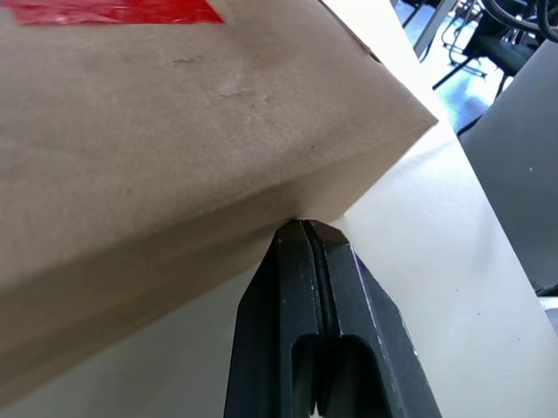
### what's the real distance point 433,262 to point 344,280
Tell me briefly.
The distance separating point 433,262 and point 344,280 is roughly 9.4 centimetres.

### How far away from the viewer does point 382,232 sit? Tell me briefly.
The camera is separated from point 382,232 by 14.3 centimetres.

### Would point 282,246 be more than 10 centimetres from the camera in this shot? Return a boolean.
false

### Say how far point 508,329 is from point 382,232. Tell me briefly.
The direct distance between point 508,329 and point 382,232 works out to 6.2 centimetres.

### Distance between point 331,165 and point 321,131 please
Tell me briefly.
The distance of point 331,165 from point 321,131 is about 0.9 centimetres.

### In terms of depth, which comes first from the camera: point 331,165 or point 508,329? Tell me briefly.
Between point 331,165 and point 508,329, the lens is nearest to point 331,165.

### Is point 433,262 located more distant from the camera compared to point 321,131? Return a boolean.
true

